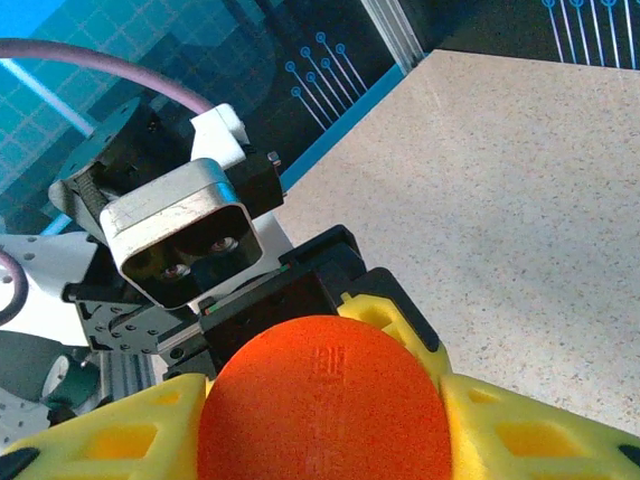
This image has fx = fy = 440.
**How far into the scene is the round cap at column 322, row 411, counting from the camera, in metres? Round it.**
It's roughly 0.08 metres from the lens.

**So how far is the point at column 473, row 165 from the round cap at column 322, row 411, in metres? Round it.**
Close to 0.51 metres.

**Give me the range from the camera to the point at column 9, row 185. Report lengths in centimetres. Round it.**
I'd estimate 64 centimetres.

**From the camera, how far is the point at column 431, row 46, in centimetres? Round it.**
Estimated at 77 centimetres.

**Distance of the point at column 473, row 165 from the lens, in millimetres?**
Roughly 538 millimetres from the viewpoint.

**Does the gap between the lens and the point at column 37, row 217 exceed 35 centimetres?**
yes

